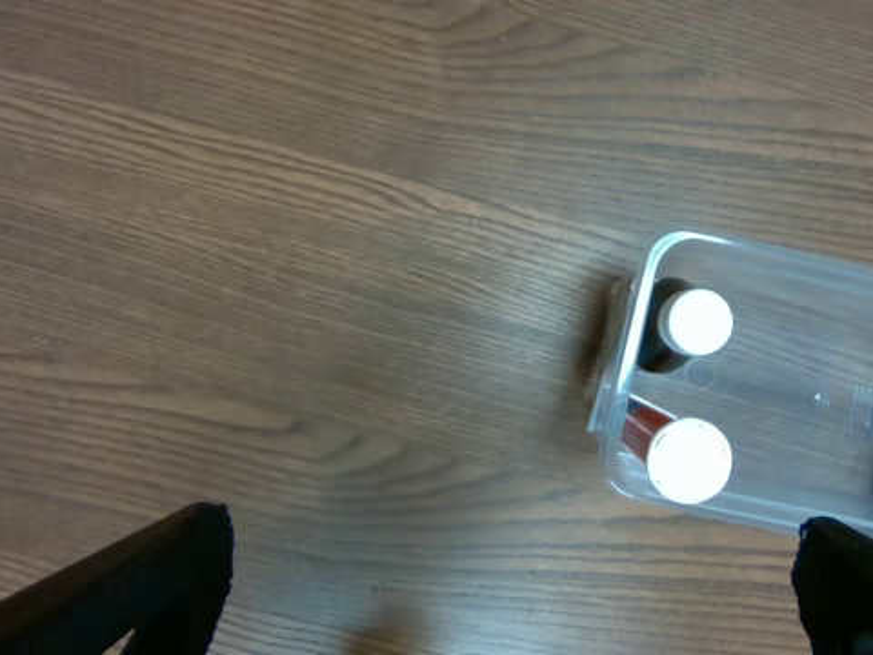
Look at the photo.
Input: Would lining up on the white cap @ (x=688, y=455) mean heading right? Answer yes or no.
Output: yes
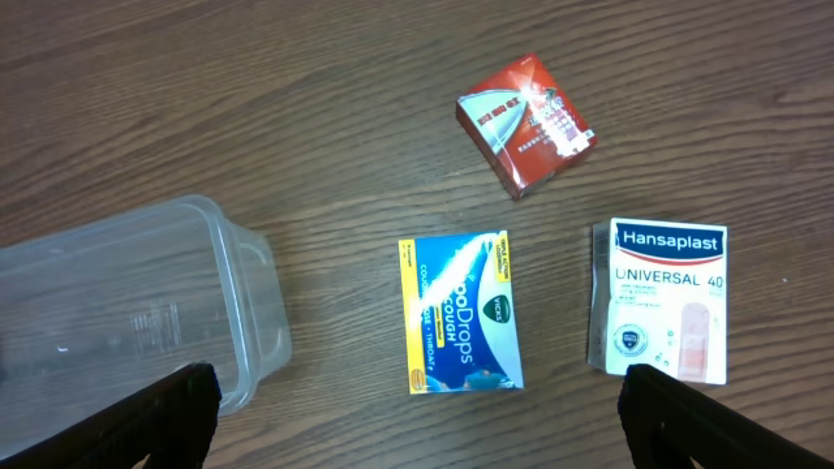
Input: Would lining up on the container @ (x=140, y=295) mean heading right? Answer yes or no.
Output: no
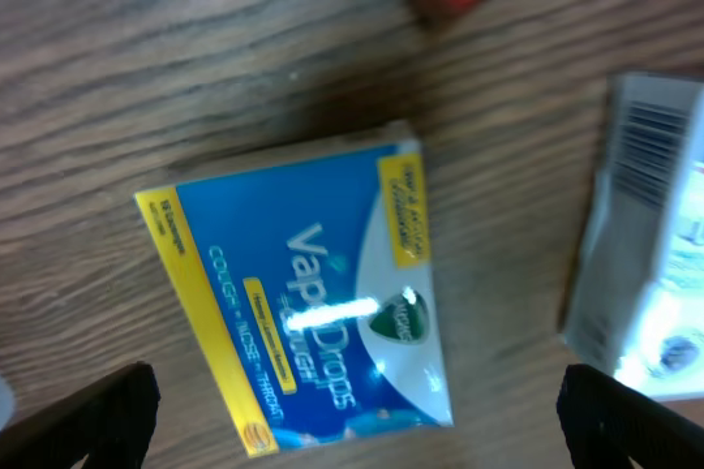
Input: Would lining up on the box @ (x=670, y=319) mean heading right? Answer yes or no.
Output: yes
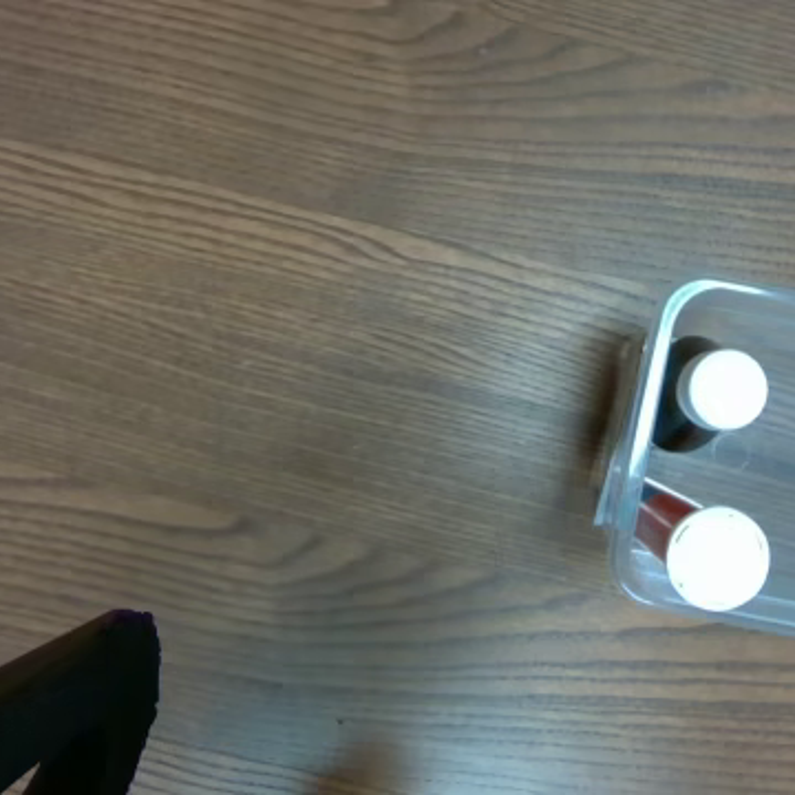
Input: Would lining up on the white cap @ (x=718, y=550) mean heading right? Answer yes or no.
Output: yes
